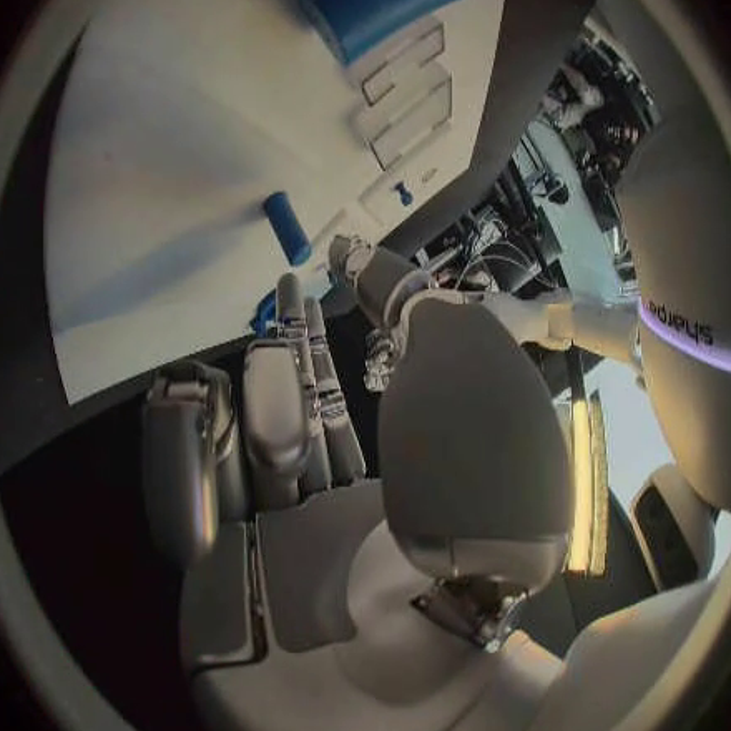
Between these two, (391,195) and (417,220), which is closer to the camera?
(391,195)

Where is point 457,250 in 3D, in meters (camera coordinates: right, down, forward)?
(0.678, -0.678, 1.473)

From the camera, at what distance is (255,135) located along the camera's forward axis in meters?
0.082

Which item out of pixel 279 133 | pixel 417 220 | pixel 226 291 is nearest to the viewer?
pixel 279 133

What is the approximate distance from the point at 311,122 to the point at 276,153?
0.083ft

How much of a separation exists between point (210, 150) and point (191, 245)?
0.055 metres

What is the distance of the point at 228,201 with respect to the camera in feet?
0.347

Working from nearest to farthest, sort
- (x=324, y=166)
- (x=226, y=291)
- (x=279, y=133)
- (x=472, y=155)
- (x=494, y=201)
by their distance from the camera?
(x=279, y=133) < (x=324, y=166) < (x=226, y=291) < (x=472, y=155) < (x=494, y=201)

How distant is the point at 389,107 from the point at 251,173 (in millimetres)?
90

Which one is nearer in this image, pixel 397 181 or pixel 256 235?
pixel 256 235

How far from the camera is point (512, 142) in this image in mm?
276

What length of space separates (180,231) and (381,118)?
0.439 feet

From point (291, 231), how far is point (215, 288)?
3.82 inches

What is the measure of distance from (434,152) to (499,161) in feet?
0.968

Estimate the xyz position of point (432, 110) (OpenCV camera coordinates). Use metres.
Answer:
(0.048, -0.146, 0.115)

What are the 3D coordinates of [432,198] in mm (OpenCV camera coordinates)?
(114, -227, 328)

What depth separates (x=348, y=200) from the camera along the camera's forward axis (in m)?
0.194

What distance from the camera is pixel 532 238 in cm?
51.9

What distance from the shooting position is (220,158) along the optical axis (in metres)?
0.079

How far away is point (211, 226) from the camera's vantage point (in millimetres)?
111

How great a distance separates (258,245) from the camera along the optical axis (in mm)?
161

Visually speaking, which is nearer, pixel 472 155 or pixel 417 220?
pixel 472 155

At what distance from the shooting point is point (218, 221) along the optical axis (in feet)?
0.367
